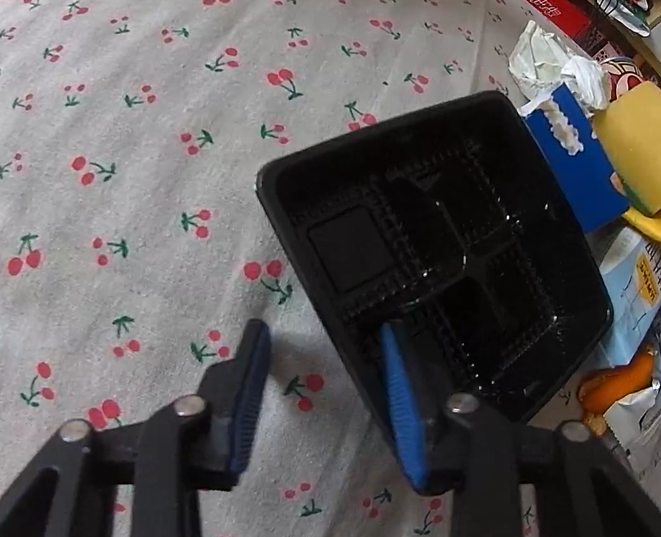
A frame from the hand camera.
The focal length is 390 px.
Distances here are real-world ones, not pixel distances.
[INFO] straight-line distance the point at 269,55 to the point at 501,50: 160 millimetres
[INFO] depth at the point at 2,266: 103 millimetres
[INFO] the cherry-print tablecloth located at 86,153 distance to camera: 122 millimetres
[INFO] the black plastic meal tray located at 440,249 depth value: 138 millimetres
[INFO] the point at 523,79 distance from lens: 196 millimetres
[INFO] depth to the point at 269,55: 155 millimetres
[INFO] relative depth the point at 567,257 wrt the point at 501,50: -68 millimetres
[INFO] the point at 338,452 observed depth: 125 millimetres
